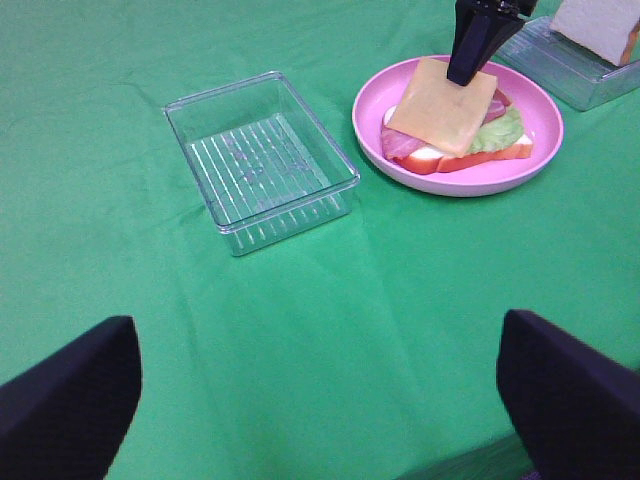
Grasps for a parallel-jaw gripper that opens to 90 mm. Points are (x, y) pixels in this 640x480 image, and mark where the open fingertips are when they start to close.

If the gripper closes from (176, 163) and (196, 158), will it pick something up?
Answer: Yes

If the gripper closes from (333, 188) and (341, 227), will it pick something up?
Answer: No

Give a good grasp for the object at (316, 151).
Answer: [[301, 157], [338, 140]]

